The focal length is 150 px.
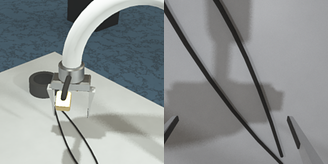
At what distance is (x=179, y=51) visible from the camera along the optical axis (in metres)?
0.186

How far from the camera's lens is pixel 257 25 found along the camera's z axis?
0.170 m

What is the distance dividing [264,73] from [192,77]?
9.5 centimetres

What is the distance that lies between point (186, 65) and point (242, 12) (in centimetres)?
9.5

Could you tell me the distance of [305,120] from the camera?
22.6 centimetres

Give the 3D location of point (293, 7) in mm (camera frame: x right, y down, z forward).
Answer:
(51, -79, 162)

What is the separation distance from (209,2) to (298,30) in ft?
0.332

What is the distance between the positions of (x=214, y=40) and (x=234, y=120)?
121 millimetres

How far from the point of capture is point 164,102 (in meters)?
0.219

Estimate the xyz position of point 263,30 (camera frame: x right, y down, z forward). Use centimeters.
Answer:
(2.1, -5.9, 17.2)

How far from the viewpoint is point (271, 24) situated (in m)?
0.170

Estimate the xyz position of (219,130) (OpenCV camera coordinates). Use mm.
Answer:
(-43, 77, 239)

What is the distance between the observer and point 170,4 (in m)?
0.164

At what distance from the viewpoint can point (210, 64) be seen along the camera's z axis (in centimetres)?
19.2

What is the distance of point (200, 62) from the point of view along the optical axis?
187mm

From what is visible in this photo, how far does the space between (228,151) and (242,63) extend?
16.0 centimetres

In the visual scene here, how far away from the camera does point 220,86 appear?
20.5cm
